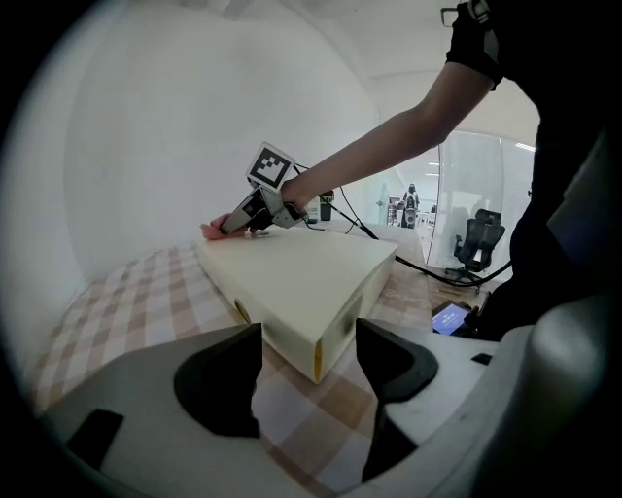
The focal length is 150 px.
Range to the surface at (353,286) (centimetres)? Roughly 10.5 cm.
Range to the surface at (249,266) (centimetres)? Roughly 13.0 cm.
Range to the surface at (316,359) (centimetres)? Roughly 7.3 cm.
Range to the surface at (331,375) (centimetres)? Roughly 10.1 cm.
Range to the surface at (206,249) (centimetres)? Roughly 16.2 cm.
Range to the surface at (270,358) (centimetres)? Roughly 11.7 cm.
